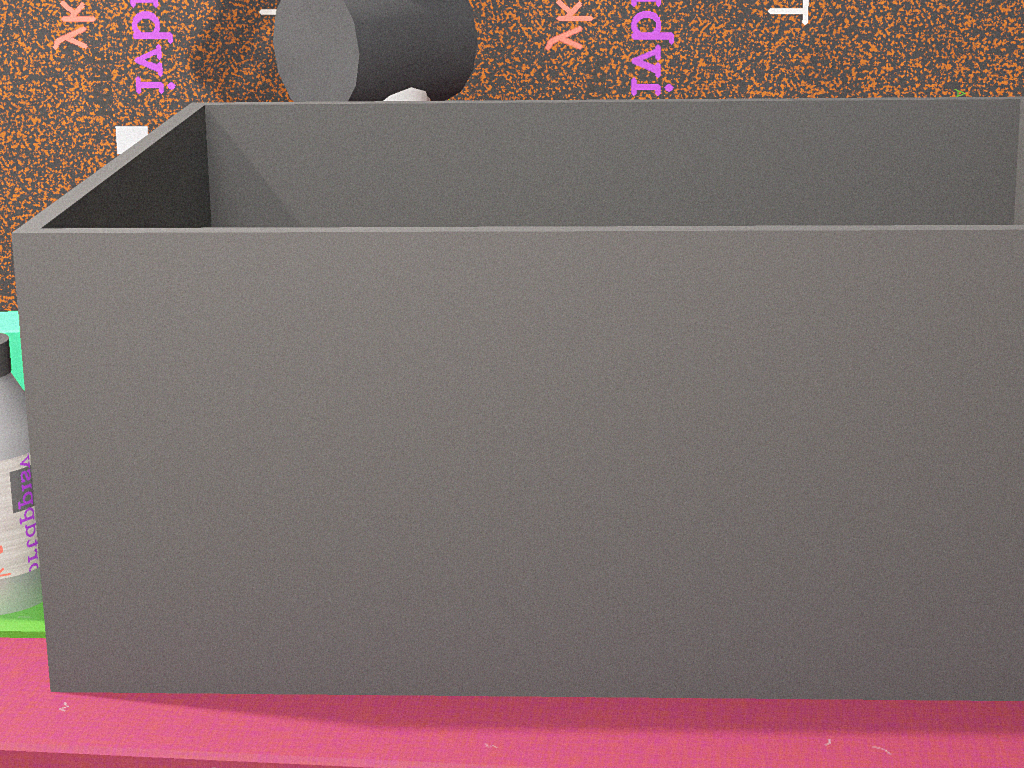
**Question:** Camera-to-surface at x=679, y=648 range? Reply in plain English.
**Answer:** The z-distance from the camera to the surface at x=679, y=648 is 724 millimeters.

**Question:** Judging from the image, how far is the surface at x=720, y=53 from the surface at x=689, y=256? Reply in plain English.
**Answer:** The distance of the surface at x=720, y=53 from the surface at x=689, y=256 is about 721 millimeters.

**Question:** Give me the range from the camera to the surface at x=993, y=343. Reply in plain English.
**Answer:** Measured from the camera, the surface at x=993, y=343 is 687 millimeters away.

**Question:** Which has more distance from the camera: the surface at x=450, y=106 or the surface at x=330, y=535? Reply in plain English.
**Answer:** Between the surface at x=450, y=106 and the surface at x=330, y=535, the one that lies farther from the camera is the surface at x=450, y=106.

**Question:** Identify whichever of the surface at x=720, y=53 and the surface at x=689, y=256 lies farther from the camera. Reply in plain English.
**Answer:** Seen from the camera, of the surface at x=720, y=53 and the surface at x=689, y=256 the further one is the surface at x=720, y=53.

